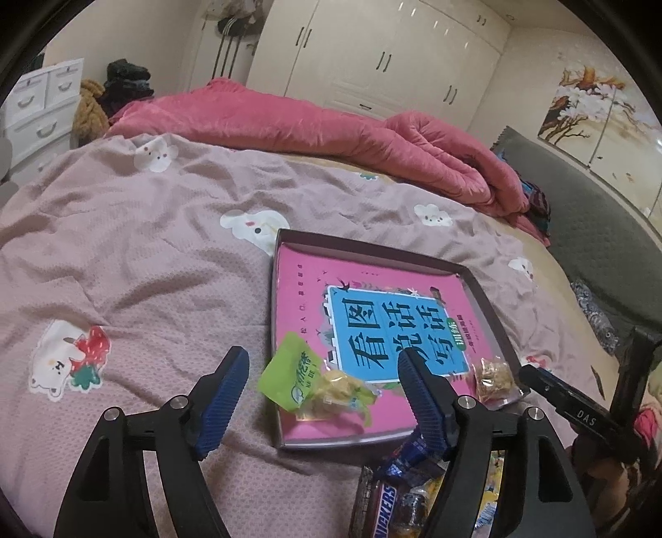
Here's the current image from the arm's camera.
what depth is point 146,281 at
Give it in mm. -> 195 mm.
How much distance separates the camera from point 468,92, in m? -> 1.873 m.
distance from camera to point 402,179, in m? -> 0.721 m.
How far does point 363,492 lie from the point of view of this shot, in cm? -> 13.8 cm.
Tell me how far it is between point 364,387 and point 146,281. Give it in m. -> 0.213 m.
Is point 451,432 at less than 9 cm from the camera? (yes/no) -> Yes.
